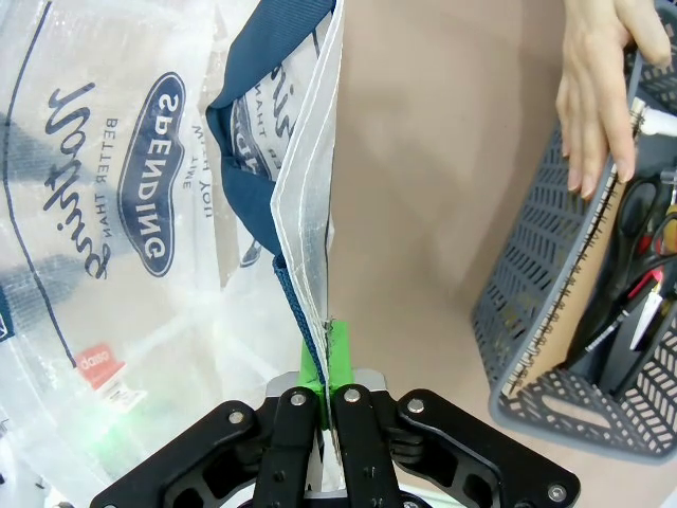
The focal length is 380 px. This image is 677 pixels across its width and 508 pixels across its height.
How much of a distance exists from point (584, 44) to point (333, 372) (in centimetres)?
20.5

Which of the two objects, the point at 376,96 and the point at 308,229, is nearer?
the point at 308,229

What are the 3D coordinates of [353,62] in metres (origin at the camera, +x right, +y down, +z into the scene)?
(0.013, -0.173, 0.303)

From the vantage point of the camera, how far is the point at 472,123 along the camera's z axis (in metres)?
0.30

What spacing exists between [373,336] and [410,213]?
0.378 ft

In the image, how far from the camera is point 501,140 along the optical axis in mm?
295

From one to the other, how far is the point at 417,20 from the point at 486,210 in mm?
179

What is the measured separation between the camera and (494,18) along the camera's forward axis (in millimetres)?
274

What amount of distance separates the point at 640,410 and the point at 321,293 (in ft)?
0.89

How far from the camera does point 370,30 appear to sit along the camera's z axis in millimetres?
295

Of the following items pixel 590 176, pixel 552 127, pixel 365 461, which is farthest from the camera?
pixel 552 127

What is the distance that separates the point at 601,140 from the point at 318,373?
0.18m

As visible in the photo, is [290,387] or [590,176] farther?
[590,176]

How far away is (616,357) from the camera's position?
9.25 inches

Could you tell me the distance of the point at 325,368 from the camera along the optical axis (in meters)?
0.12

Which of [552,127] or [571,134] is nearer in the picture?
[571,134]

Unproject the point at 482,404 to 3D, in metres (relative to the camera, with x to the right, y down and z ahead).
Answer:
(0.141, 0.140, 0.340)

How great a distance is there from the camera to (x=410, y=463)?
0.316 feet

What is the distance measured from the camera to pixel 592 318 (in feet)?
0.81

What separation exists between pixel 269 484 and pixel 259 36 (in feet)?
0.57

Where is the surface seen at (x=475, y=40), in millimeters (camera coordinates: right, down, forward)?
(119, -193, 282)

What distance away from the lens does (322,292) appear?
12.0 cm

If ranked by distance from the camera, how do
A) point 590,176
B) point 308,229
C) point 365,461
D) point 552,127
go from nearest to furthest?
point 365,461 → point 308,229 → point 590,176 → point 552,127
